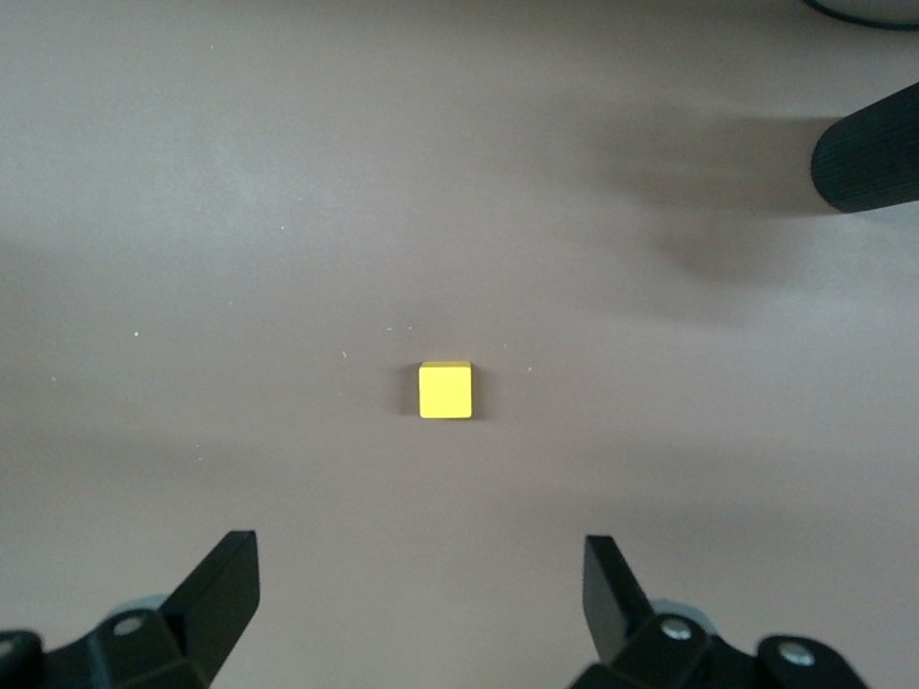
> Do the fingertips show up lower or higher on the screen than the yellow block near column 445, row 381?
Lower.
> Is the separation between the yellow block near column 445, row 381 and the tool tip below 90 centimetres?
Yes.
